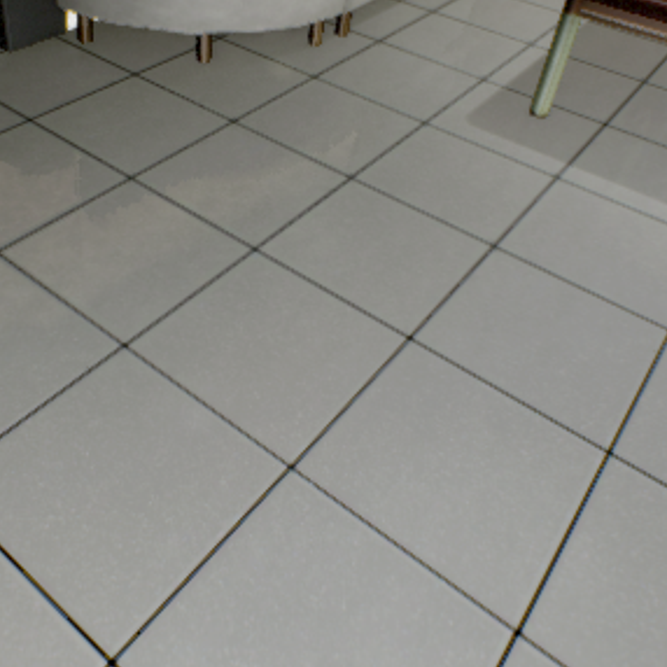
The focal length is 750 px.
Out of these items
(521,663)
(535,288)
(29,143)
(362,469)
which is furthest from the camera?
(29,143)

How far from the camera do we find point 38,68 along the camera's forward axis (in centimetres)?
264

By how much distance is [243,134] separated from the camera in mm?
2507

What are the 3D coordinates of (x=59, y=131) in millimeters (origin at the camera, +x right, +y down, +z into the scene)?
(-933, -684, 2363)

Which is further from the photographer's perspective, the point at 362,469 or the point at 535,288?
the point at 535,288

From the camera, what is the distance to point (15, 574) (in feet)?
4.48

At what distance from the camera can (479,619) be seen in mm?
1473

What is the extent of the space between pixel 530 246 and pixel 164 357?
3.78 feet

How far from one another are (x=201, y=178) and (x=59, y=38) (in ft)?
3.81

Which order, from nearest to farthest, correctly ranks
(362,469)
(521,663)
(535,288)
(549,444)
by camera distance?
(521,663)
(362,469)
(549,444)
(535,288)

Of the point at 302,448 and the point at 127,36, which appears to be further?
the point at 127,36

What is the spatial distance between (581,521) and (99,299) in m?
1.20

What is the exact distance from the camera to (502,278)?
7.07 feet

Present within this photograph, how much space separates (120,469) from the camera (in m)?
1.54

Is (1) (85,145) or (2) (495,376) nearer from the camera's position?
(2) (495,376)

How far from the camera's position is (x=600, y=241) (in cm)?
234

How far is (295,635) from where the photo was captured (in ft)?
4.56

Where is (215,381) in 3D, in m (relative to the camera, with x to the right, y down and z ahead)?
(-0.28, 0.10, 1.74)

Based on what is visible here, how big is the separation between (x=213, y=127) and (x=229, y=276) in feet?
2.57

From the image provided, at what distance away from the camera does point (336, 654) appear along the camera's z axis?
4.54 ft

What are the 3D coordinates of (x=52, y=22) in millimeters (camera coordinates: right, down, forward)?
(-1156, -1276, 2793)

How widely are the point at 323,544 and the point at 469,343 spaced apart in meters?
0.68

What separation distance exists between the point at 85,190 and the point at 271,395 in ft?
3.08
